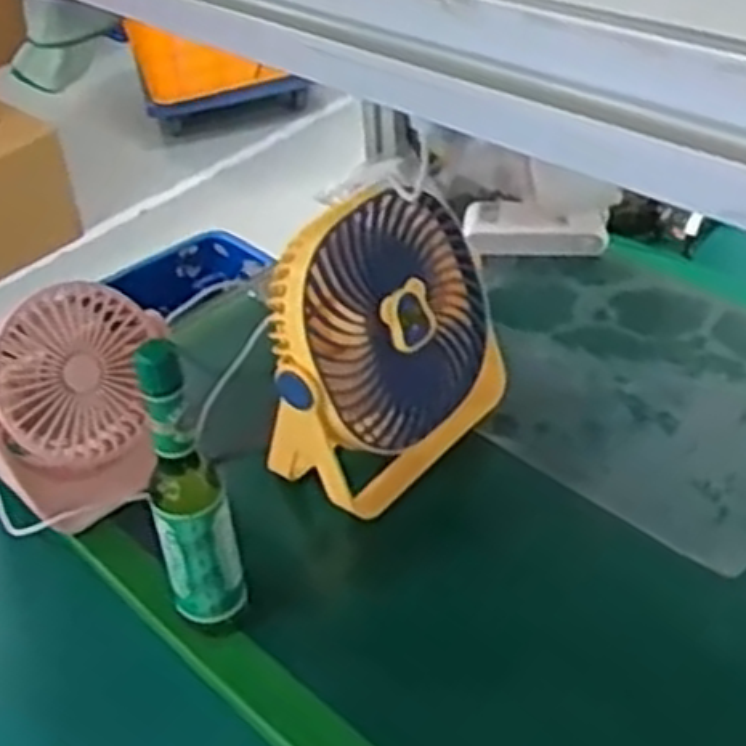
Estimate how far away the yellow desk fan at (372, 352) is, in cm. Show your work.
Edges: (380, 184), (380, 516)
Physical size ≈ 20.3 cm
Size in pixels = 516 - 184 = 332 px
Focal length ≈ 1090 px
Distance = focal length · physical size / size in pixels = 1090 · 20.3 / 332 = 66.6 cm
